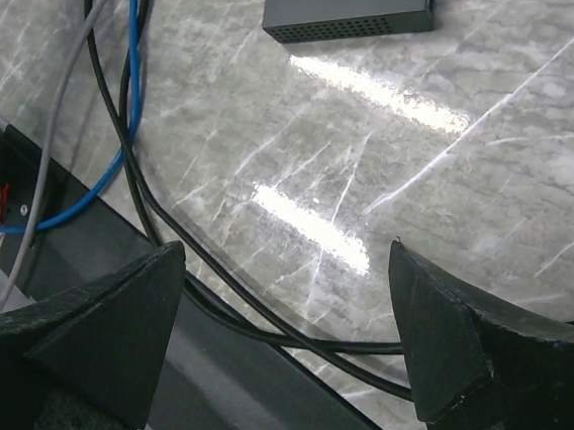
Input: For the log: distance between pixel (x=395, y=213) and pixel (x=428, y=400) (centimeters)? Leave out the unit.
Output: 13.6
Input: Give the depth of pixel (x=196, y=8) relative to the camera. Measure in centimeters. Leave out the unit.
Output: 30.1
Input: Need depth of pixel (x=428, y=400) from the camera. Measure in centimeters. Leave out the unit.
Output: 10.3
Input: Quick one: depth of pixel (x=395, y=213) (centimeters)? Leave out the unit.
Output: 22.7
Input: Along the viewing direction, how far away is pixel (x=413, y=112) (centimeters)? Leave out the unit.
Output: 22.3
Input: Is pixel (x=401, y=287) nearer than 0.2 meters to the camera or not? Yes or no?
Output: Yes
